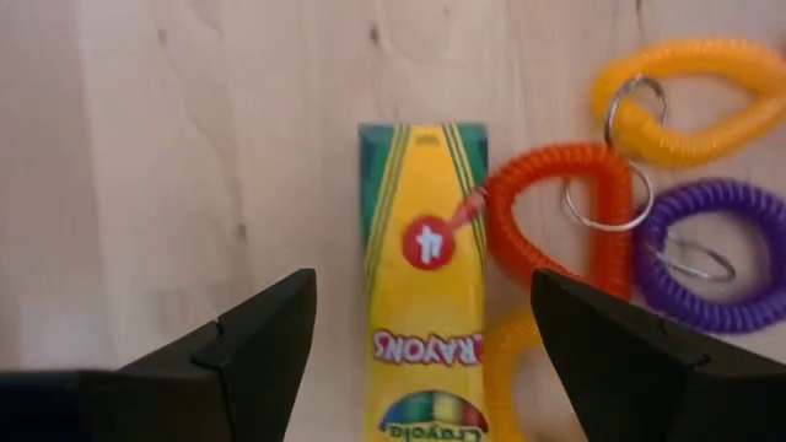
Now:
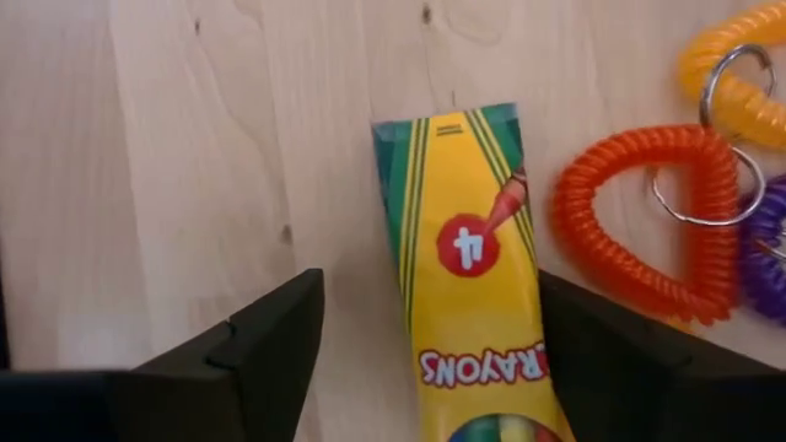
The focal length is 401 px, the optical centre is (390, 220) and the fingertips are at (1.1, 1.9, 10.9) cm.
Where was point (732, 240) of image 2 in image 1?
[626, 243]
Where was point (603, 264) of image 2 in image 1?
[520, 262]
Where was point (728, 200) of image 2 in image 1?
[624, 209]
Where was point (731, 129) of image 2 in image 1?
[630, 147]
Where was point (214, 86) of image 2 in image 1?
[177, 92]
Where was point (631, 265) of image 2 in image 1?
[543, 263]
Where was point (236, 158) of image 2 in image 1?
[196, 162]
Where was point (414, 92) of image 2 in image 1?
[361, 105]
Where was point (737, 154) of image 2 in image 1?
[634, 169]
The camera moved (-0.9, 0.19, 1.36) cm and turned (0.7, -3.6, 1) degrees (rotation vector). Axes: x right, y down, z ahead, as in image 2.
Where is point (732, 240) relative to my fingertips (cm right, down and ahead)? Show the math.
Same point in image 1: (626, 243)
Lens distortion: small
Without the rotation = (626, 243) rotated by (-0.7, 3.6, -1) degrees = (662, 244)
Disparity in x = 662 - 732 = -70 px
Pixels from centre = 662 - 390 = 272 px
Depth = (focal length * move right - pixels from centre * move ahead) / disparity = (401 * (-0.9) - 272 * 1.36) / (-70) = (-360.9 - 369.92) / (-70) = -730.82 / (-70) = 10.4 cm
Right of the camera = (x - centre x) * depth / focal length = (732 - 390) * 10.4 / 401 = 8.9 cm
Down from the camera = (y - centre y) * depth / focal length = (240 - 220) * 10.4 / 401 = 0.5 cm
Offset = (right, down, depth) - fingertips = (8.9, 0.5, 10.4) - (1.1, 1.9, 10.9) = (7.8, -1.4, -0.5) cm
Is that point where the fingertips would close? no
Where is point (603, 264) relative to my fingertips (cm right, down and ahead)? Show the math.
Same point in image 1: (520, 262)
Lens distortion: small
Without the rotation = (520, 262) rotated by (-0.7, 3.6, -1) degrees = (549, 265)
Disparity in x = 549 - 603 = -54 px
Pixels from centre = 549 - 390 = 159 px
Depth = (focal length * move right - pixels from centre * move ahead) / disparity = (401 * (-0.9) - 159 * 1.36) / (-54) = (-360.9 - 216.24) / (-54) = -577.14 / (-54) = 10.7 cm
Right of the camera = (x - centre x) * depth / focal length = (603 - 390) * 10.7 / 401 = 5.7 cm
Down from the camera = (y - centre y) * depth / focal length = (264 - 220) * 10.7 / 401 = 1.2 cm
Offset = (right, down, depth) - fingertips = (5.7, 1.2, 10.7) - (1.1, 1.9, 10.9) = (4.6, -0.7, -0.2) cm
Is that point where the fingertips would close? maybe
